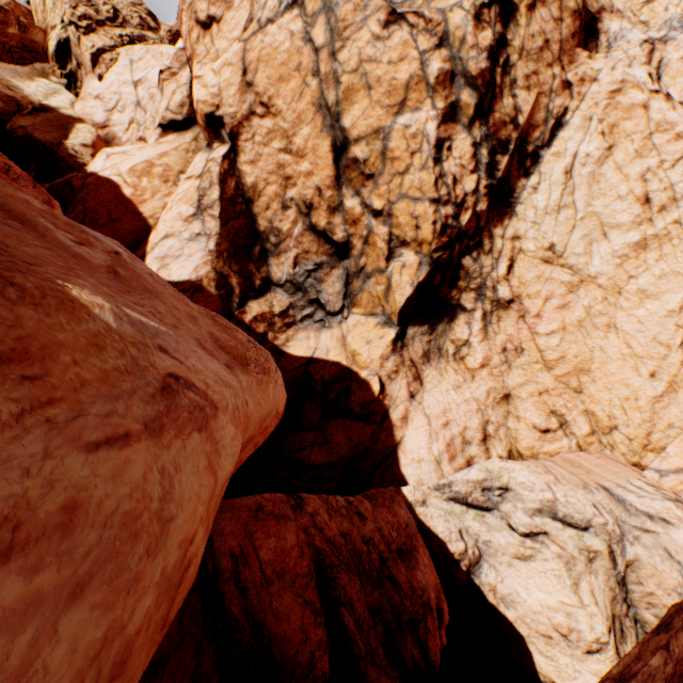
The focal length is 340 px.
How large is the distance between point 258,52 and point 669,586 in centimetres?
2460

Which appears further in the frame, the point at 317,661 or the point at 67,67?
the point at 67,67

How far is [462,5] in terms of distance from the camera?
1315cm

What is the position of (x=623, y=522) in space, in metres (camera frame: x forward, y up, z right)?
(10.84, -5.74, 8.96)

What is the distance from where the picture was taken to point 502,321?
52.2 ft

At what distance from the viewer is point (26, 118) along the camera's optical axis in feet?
102

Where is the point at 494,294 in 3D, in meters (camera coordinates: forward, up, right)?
(15.82, 2.20, 7.09)

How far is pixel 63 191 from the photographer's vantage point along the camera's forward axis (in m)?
18.9

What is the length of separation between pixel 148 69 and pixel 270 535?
4176 cm

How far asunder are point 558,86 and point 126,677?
21682 mm

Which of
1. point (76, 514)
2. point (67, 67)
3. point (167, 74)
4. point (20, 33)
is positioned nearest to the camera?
point (76, 514)

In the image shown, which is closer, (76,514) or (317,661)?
(76,514)

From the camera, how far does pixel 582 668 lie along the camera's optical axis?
9.85 m

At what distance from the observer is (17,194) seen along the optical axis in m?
4.14

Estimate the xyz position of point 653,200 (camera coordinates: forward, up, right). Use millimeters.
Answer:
(15547, 6437, 14211)

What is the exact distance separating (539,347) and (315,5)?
691 inches

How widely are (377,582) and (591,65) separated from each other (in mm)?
22498

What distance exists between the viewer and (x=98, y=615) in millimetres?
1939

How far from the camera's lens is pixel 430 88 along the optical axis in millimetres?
13844

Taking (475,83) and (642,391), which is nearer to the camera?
(475,83)

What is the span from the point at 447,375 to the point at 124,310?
15.0m

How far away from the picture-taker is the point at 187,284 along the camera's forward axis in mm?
14750

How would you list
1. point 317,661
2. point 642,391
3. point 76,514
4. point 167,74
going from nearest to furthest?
point 76,514 < point 317,661 < point 642,391 < point 167,74
